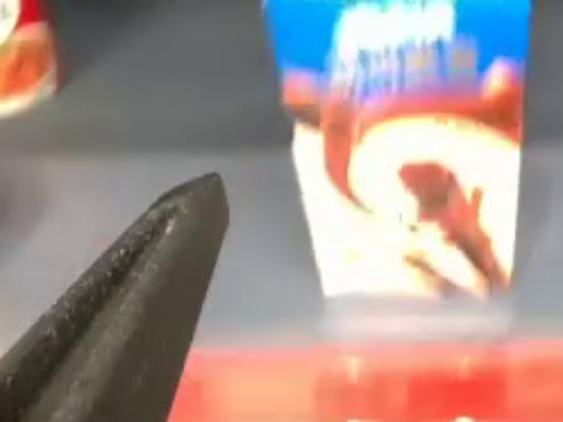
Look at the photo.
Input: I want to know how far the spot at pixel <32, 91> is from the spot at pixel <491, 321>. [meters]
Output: Around 0.312 m.
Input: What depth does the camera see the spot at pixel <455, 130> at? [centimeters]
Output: Around 26.3 cm.
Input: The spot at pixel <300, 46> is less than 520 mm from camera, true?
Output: Yes.
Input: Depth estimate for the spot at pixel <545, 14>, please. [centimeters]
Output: Around 48.0 cm.
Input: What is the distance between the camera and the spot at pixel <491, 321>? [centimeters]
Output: Around 31.0 cm.
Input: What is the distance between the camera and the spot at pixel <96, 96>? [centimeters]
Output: Around 48.3 cm.
